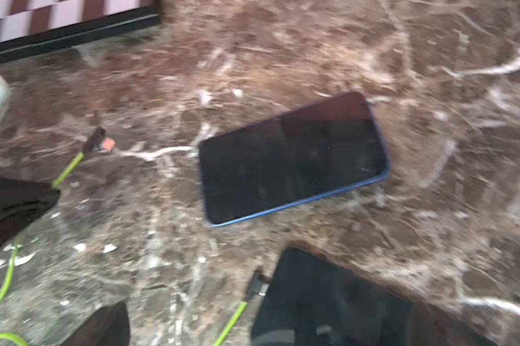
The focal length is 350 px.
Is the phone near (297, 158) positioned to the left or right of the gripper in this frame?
Right, judging by the image.

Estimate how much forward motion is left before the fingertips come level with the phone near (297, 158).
17.1 cm.

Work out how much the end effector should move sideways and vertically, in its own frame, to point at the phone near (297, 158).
It's 2.5 cm to the right and 5.6 cm down in the gripper's frame.

